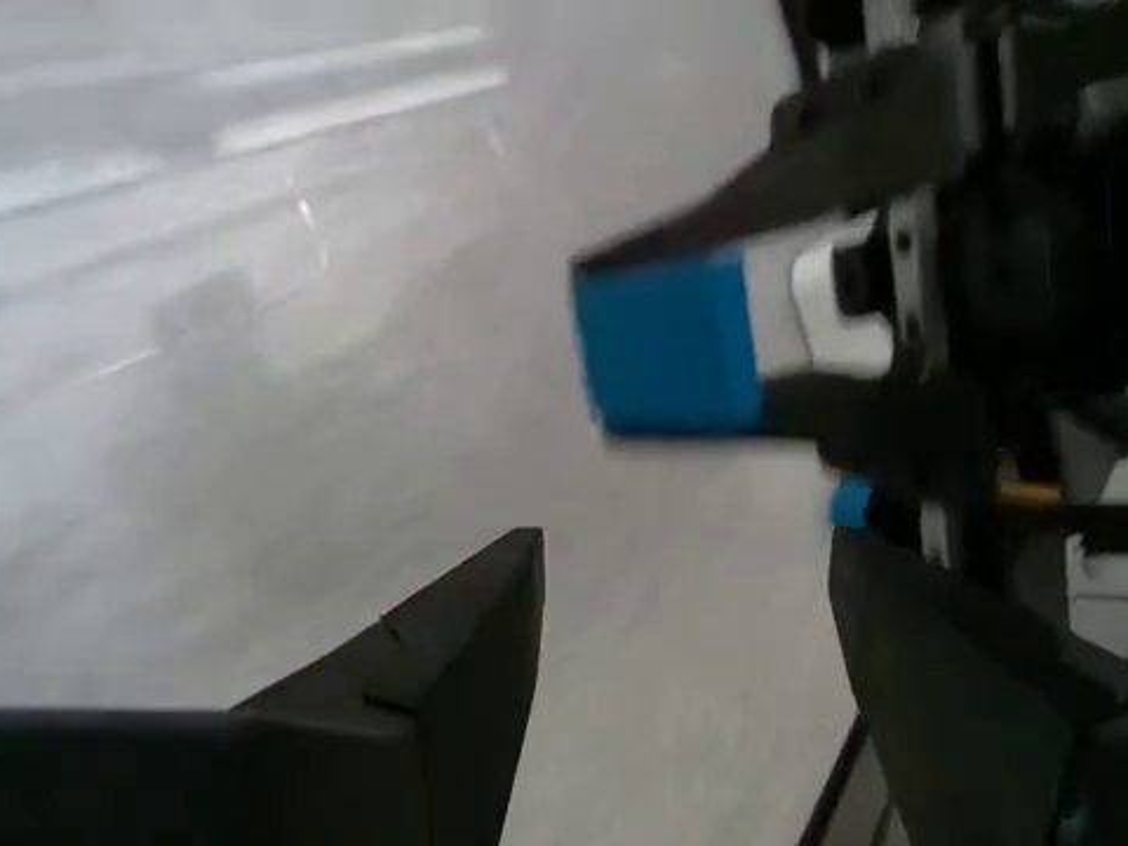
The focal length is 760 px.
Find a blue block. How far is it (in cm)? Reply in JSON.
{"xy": [663, 313], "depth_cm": 14.5}
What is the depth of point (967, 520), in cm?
17.0
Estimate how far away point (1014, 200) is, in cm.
15.3
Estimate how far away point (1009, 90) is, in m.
0.147
